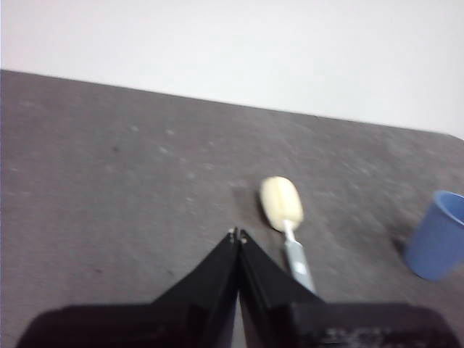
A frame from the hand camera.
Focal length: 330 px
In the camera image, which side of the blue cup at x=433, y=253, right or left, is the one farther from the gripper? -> right
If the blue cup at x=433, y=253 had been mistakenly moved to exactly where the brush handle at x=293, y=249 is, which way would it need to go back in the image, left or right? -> right
